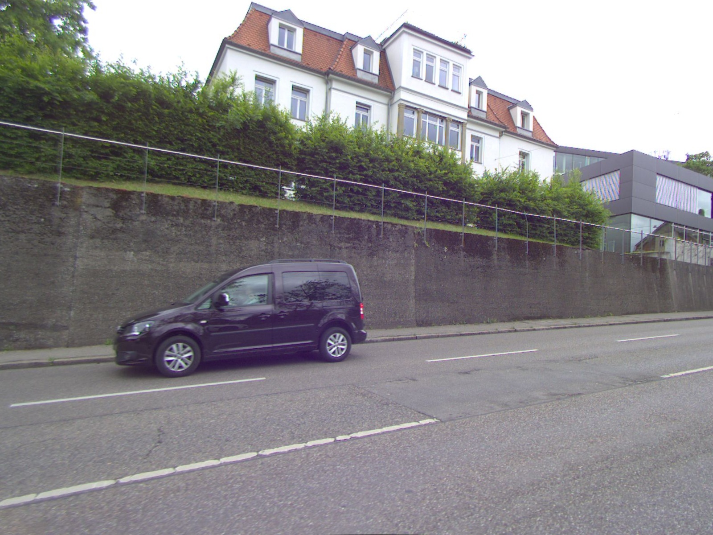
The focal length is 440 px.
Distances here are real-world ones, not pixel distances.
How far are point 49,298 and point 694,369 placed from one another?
12027 mm

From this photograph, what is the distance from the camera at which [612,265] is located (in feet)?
61.3

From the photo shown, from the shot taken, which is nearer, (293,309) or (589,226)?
(293,309)

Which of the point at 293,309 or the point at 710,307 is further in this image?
the point at 710,307

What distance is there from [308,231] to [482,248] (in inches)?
256

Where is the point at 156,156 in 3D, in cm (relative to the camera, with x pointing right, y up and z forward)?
(-581, 312, 1316)

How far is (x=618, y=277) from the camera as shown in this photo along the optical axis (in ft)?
61.7

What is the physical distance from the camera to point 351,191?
51.9 feet

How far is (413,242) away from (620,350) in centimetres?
671

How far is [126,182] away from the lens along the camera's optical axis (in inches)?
495

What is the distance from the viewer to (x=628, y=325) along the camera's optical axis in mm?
13722

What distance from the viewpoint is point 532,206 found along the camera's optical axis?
1980 cm

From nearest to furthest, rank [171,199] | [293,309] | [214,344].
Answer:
[214,344] < [293,309] < [171,199]

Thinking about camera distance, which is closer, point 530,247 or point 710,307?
point 530,247

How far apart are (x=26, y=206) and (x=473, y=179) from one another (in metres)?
14.6

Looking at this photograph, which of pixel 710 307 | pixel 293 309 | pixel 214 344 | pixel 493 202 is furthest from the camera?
pixel 710 307

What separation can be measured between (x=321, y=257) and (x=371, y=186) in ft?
15.5

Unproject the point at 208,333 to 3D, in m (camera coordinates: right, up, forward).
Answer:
(-2.37, -1.03, 7.19)

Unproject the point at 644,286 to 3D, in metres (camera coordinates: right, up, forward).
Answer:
(13.36, -0.85, 19.63)

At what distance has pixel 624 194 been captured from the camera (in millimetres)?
29938

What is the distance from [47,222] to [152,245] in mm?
1977

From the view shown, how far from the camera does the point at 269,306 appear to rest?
7612 mm

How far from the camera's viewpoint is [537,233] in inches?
800
